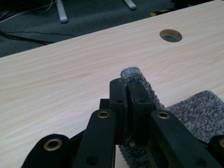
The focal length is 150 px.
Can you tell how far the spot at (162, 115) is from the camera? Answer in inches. 3.0 inches
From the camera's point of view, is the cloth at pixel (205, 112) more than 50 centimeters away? no
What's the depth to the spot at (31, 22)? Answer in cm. 148.0 centimeters
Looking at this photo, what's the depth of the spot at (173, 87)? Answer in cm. 25.7 centimeters
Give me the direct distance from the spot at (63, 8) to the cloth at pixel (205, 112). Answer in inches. 67.6 inches
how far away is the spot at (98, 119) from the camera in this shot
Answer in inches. 2.8 inches
